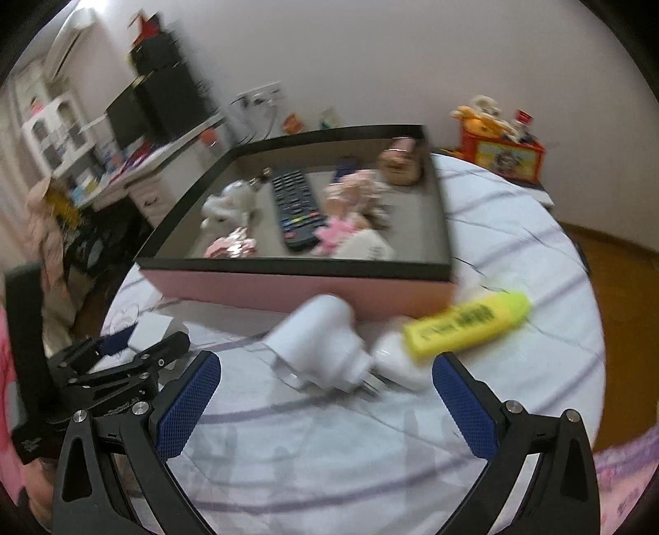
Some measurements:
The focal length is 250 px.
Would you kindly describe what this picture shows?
An open black gripper faces a round table with a white patterned cover, holding a box of small items, white plug-like objects and a yellow marker, while a second gripper is at the left and a cluttered desk stands behind.
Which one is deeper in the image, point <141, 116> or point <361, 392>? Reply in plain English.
It would be point <141, 116>.
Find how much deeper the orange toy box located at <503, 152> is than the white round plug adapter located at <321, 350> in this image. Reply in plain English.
I'd say 528 millimetres.
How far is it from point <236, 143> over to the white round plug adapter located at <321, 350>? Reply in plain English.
About 1389 millimetres apart.
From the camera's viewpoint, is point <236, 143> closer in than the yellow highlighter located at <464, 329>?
No.
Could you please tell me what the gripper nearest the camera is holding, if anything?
Nothing; its jaws are open.
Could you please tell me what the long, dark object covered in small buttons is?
It is a remote control.
